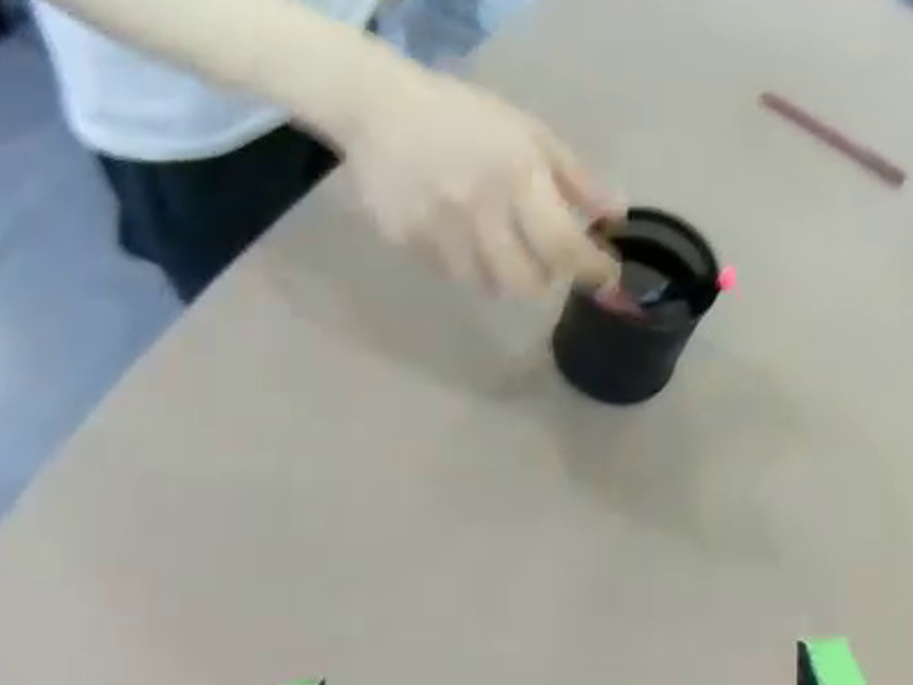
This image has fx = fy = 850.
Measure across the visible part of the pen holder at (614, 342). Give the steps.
Real size: about 12.2 cm
Edge pixels: (586, 394), (683, 223)
Apparent size = sqrt((683 - 586)^2 + (394 - 223)^2) = 197 px
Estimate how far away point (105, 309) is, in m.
1.501
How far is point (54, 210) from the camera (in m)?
1.567
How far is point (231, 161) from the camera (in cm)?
71.3
